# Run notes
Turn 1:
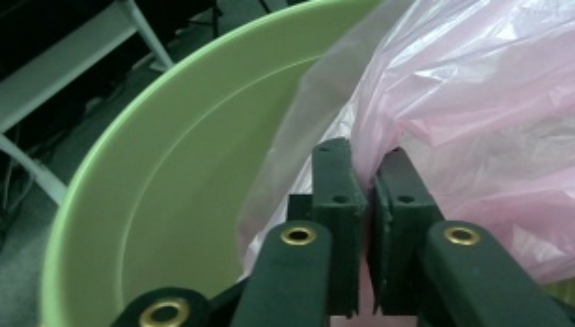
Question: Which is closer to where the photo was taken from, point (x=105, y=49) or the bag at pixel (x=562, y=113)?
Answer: It's the bag at pixel (x=562, y=113).

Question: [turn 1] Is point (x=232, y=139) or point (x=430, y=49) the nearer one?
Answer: It's point (x=430, y=49).

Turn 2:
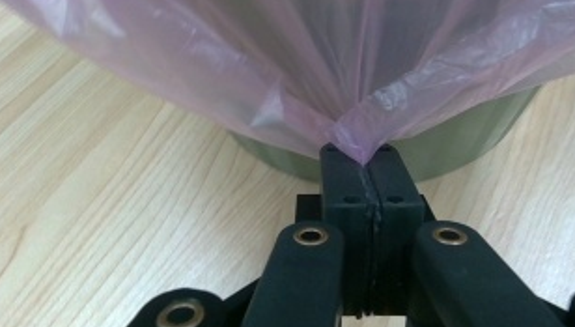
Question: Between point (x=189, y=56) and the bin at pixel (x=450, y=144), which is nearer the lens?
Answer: Point (x=189, y=56) is nearer.

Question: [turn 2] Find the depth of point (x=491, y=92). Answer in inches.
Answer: I'd estimate 4.1 in.

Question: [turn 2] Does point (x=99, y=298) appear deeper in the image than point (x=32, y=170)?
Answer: no

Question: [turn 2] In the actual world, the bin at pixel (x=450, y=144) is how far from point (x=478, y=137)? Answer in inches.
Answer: 0.5 in or so.

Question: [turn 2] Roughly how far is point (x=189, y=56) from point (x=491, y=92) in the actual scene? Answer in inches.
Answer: About 3.2 in apart.

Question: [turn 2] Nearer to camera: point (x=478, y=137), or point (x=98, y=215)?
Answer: Point (x=478, y=137) is closest.

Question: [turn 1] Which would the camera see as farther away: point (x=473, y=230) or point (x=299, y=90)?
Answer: Point (x=299, y=90), it's more distant.

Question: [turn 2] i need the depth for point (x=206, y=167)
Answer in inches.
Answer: Approximately 7.3 in.

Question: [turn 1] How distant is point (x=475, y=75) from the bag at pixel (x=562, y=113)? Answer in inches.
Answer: About 0.9 in apart.

